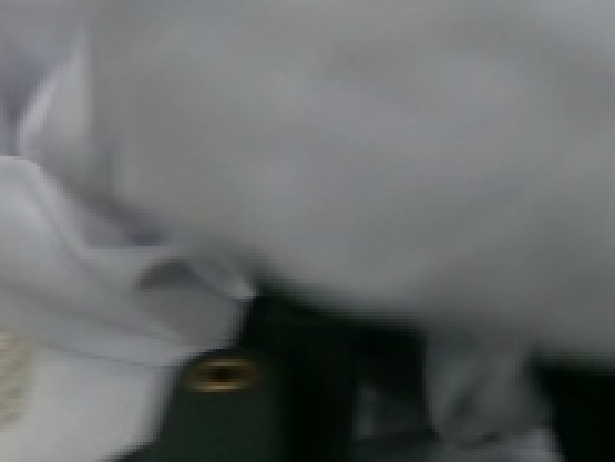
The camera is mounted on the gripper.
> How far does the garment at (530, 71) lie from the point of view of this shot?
Roughly 8.2 centimeters
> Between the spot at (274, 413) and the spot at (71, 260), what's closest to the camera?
The spot at (274, 413)
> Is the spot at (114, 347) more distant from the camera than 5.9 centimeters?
Yes
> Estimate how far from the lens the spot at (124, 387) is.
Roughly 12.5 centimeters
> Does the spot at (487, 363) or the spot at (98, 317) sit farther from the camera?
The spot at (98, 317)
